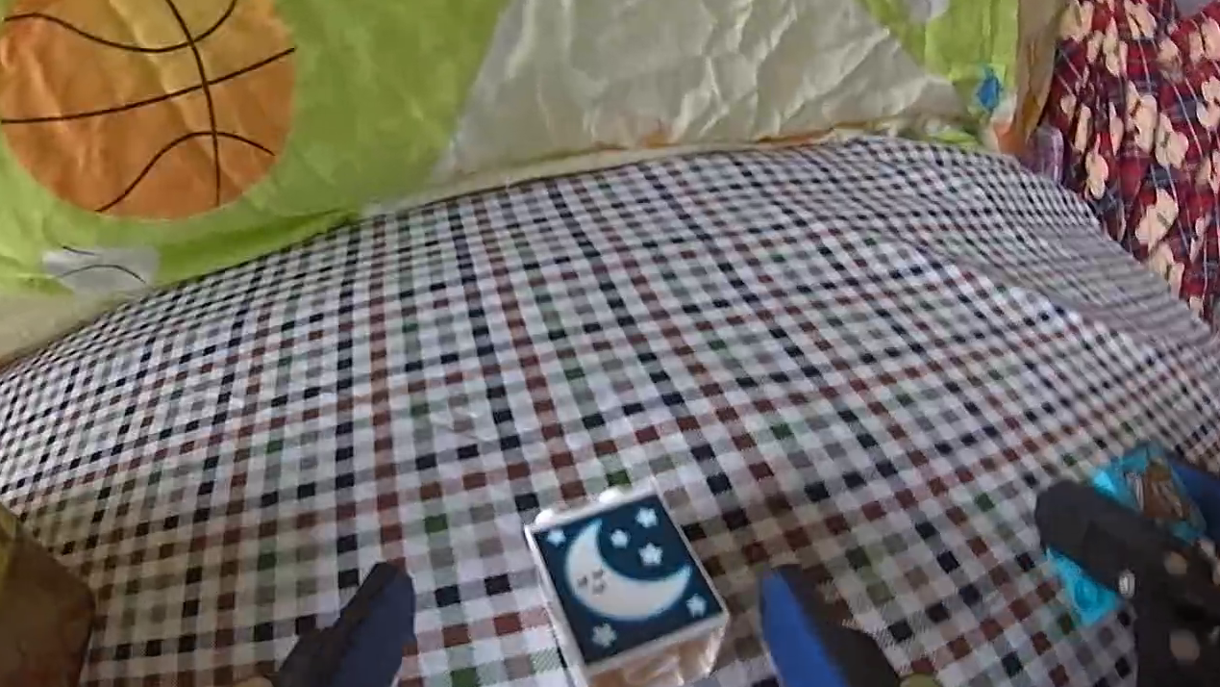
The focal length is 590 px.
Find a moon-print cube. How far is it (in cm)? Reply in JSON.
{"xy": [636, 612], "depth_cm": 10.9}
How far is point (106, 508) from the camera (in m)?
0.167
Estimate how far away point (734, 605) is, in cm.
14.1
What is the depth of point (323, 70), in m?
0.212
